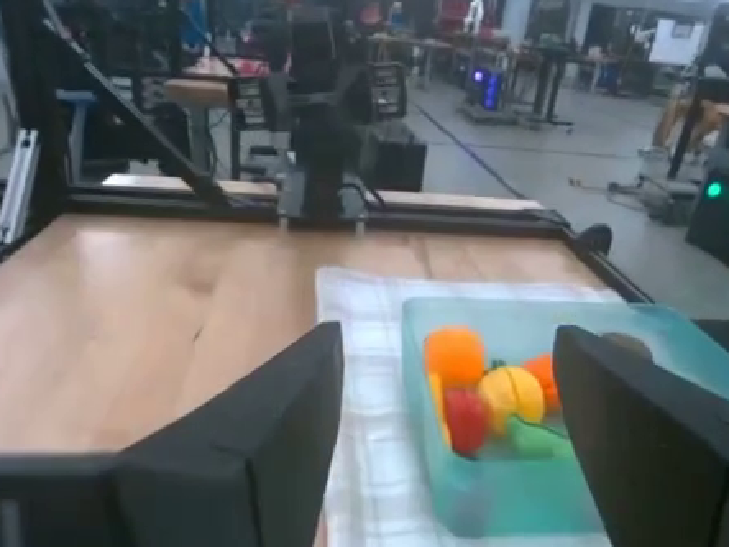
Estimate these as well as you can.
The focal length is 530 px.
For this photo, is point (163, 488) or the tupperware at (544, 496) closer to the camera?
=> It looks like point (163, 488) is nearer.
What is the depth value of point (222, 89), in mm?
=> Estimated at 1839 millimetres.
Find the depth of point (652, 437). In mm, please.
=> Depth: 71 millimetres.
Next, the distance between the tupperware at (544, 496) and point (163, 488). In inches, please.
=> It's about 12.2 inches.
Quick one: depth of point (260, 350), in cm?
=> About 48.6 centimetres from the camera.
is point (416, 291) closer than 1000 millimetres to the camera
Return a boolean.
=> True
